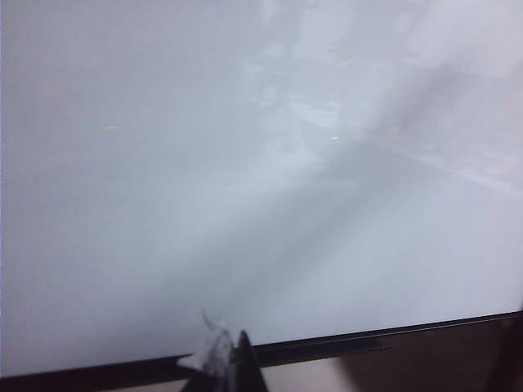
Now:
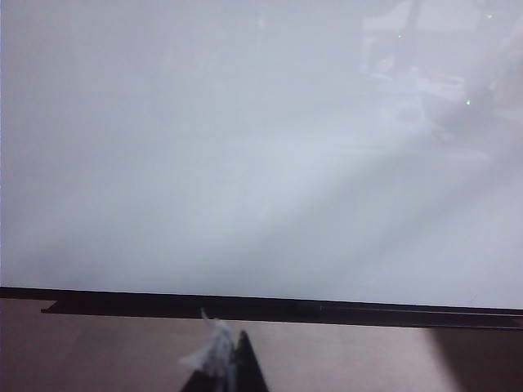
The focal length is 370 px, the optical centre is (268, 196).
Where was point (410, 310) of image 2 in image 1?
[283, 348]
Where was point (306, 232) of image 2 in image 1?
[175, 291]
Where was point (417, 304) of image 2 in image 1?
[289, 340]
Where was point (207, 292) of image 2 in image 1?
[74, 368]
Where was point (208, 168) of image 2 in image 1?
[61, 242]
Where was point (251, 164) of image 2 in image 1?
[109, 234]
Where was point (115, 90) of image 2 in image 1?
out of view
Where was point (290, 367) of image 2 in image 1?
out of view
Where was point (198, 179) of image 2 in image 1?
[50, 254]
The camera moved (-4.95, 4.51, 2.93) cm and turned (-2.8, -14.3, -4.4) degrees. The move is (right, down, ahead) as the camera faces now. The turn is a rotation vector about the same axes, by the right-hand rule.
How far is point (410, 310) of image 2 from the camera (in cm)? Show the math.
Same point in image 1: (283, 348)
Lens distortion: small
Without the rotation = (283, 348) rotated by (2.8, 14.3, 4.4) degrees = (366, 337)
Parallax in x = 366 - 410 = -44 px
Pixels from centre = 366 - 268 = 98 px
Depth = (focal length * move right - pixels from centre * move ahead) / parallax = (370 * (-4.95) - 98 * 2.93) / (-44) = (-1831.5 - 287.14) / (-44) = -2118.64 / (-44) = 48.2 cm
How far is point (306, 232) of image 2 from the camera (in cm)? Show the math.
Same point in image 1: (175, 291)
Lens distortion: small
Without the rotation = (175, 291) rotated by (2.8, 14.3, 4.4) degrees = (264, 266)
Parallax in x = 264 - 306 = -42 px
Pixels from centre = 264 - 268 = -4 px
Depth = (focal length * move right - pixels from centre * move ahead) / parallax = (370 * (-4.95) - (-4) * 2.93) / (-42) = (-1831.5 - (-11.72)) / (-42) = -1819.78 / (-42) = 43.3 cm
